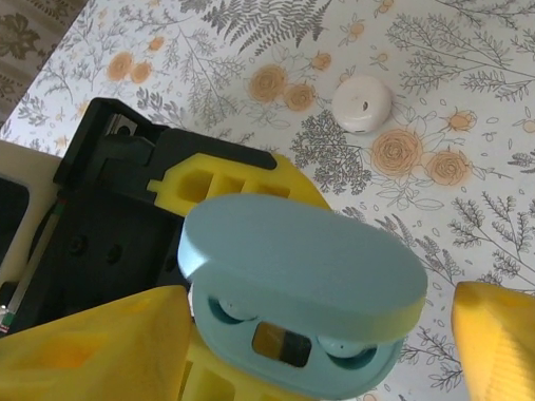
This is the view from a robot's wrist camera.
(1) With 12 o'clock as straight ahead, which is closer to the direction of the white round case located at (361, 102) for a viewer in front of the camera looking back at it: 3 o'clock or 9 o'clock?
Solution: 9 o'clock
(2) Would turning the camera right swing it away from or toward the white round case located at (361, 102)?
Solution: toward
